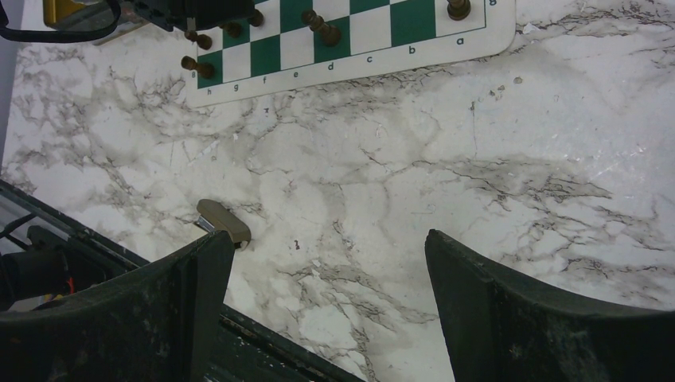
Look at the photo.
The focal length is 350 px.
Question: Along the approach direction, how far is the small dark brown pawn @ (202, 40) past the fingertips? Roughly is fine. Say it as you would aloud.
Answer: eleven inches

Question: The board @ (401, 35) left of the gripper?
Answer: no

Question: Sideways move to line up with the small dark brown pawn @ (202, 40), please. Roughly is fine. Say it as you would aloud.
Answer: left by six inches

